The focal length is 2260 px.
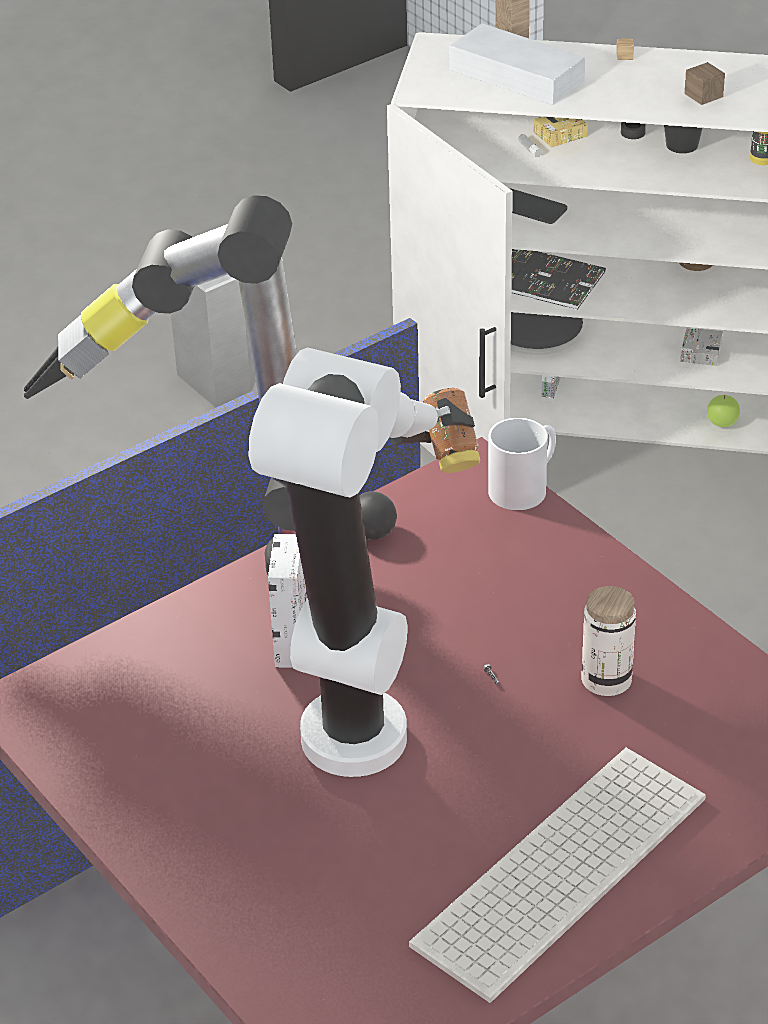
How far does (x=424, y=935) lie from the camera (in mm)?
2764

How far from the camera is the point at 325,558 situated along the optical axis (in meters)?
2.73

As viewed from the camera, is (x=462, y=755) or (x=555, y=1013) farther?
(x=555, y=1013)

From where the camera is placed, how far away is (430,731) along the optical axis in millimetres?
3053

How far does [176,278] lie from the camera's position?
10.025ft

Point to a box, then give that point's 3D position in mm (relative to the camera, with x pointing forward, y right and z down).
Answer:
[285, 594], at (3065, -134, 112)

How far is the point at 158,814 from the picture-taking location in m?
2.95

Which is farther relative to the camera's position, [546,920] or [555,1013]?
[555,1013]

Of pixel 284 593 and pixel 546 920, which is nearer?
pixel 546 920

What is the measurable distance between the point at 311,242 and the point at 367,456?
2.62m

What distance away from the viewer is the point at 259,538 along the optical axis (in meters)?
3.61

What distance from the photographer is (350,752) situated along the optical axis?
297.8 cm

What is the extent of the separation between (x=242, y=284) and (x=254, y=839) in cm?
72.6

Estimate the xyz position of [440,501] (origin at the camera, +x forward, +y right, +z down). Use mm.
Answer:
(3423, 86, -16)

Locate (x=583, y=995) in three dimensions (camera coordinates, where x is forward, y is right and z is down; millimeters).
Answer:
(3543, 313, 759)

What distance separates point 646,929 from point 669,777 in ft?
0.80

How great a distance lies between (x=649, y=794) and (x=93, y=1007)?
109.4cm

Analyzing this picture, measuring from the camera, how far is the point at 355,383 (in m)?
2.77
